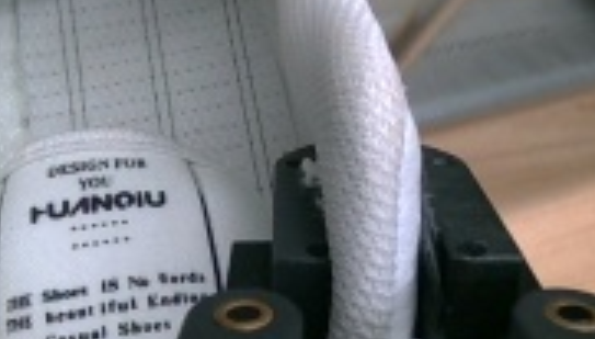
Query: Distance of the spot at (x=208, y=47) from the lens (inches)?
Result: Roughly 6.0 in.
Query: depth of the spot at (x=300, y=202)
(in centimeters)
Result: I'd say 9.6 cm.
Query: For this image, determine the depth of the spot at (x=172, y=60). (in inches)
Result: Approximately 5.9 in.
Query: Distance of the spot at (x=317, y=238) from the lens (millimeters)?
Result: That's 88 mm.
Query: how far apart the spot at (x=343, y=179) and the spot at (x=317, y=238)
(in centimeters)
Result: Roughly 0.8 cm.
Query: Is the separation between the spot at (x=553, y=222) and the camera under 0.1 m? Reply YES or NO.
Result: NO
